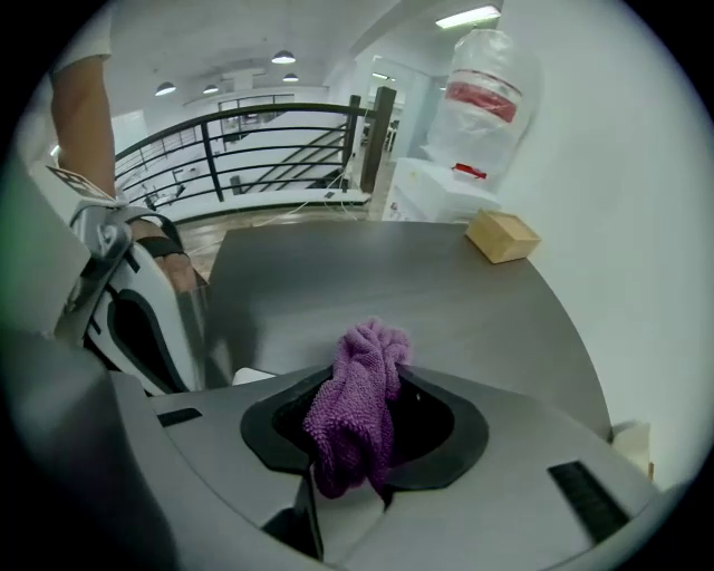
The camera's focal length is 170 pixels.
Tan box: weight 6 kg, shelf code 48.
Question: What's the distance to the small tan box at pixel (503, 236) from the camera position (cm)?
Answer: 30.1 centimetres

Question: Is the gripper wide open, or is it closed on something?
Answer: The gripper is closed on something.

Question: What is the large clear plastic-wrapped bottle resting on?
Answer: A white water dispenser

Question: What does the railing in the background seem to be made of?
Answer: The railing seems to be made of dark metal.

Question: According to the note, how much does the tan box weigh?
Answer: The tan box weighs 6 kg.

